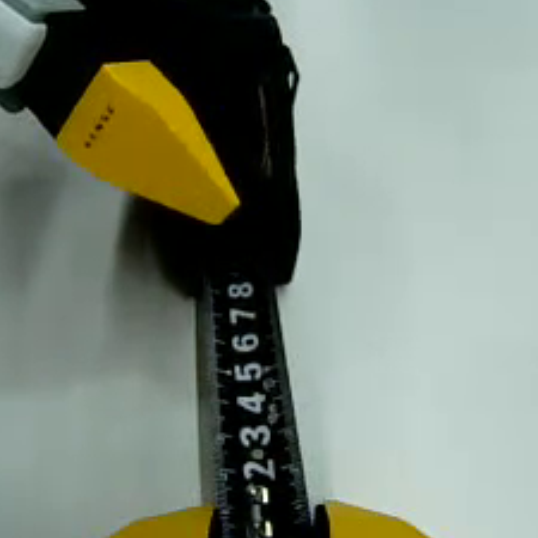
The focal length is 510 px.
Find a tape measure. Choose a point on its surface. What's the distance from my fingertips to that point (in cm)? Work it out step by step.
Where the fingertips would meet: pixel (284, 486), depth ≈ 12.5 cm
Tape measure: pixel (254, 472), depth ≈ 11.5 cm
Ahead = object depth − fingertip depth = 11.5 − 12.5 = -1.0 cm
Right of the fingertips ≈ -0.8 cm
Down from the fingertips ≈ -0.9 cm
Straight-line distance = √(ahead² + right² + down²) = √((-1.0)² + (-0.8)² + (-0.9)²) = 1.6 cm
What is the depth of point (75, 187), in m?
0.212
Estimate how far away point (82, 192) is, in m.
0.210
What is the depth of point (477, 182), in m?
0.207
